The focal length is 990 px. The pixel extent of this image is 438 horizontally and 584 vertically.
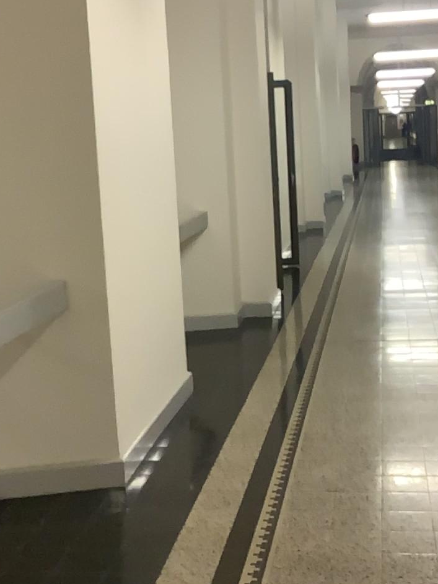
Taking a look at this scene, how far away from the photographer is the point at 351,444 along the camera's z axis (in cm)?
489

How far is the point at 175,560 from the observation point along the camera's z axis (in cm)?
377

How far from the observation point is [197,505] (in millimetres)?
4271

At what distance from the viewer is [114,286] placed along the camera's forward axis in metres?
4.73

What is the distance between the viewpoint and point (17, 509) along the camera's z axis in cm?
430

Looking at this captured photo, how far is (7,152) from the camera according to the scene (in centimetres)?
435
